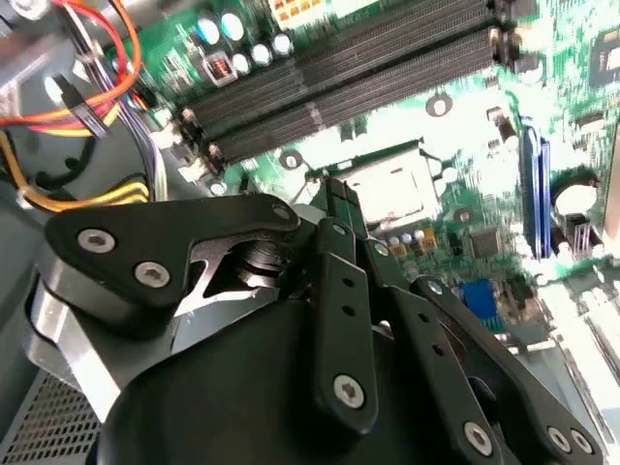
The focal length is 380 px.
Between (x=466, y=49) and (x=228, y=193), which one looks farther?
(x=228, y=193)

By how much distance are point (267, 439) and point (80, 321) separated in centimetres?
4.0

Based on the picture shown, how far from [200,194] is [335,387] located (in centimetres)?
18.3

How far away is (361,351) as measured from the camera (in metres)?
0.074

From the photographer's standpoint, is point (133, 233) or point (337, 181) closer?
point (133, 233)

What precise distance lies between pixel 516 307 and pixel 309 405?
23.5 cm

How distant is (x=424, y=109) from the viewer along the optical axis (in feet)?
0.572

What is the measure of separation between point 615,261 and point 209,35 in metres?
0.277

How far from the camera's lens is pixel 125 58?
0.465 feet

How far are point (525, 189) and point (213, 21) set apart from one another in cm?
17.5

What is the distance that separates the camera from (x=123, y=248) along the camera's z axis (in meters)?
0.076

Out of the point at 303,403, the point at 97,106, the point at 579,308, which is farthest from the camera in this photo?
the point at 579,308

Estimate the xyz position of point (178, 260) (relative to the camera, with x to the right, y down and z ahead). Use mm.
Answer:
(-27, 6, 80)

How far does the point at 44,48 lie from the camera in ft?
0.417

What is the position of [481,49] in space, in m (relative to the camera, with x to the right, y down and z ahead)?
(0.068, -0.071, 0.149)

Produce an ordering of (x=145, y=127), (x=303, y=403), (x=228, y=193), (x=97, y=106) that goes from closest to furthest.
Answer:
(x=303, y=403)
(x=97, y=106)
(x=145, y=127)
(x=228, y=193)

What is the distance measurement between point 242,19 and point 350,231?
0.301 ft

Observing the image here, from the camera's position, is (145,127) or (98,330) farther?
(145,127)

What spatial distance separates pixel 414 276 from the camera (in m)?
0.254

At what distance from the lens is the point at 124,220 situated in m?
0.083

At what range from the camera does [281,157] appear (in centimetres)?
19.4

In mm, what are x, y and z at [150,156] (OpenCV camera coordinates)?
(-77, -36, 185)

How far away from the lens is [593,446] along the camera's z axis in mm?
83
